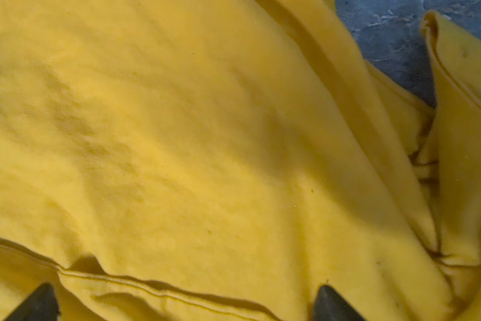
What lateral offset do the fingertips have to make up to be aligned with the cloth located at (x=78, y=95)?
Estimate: 8 cm to the left.
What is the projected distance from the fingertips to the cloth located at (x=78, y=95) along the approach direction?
That'd be 13 cm.
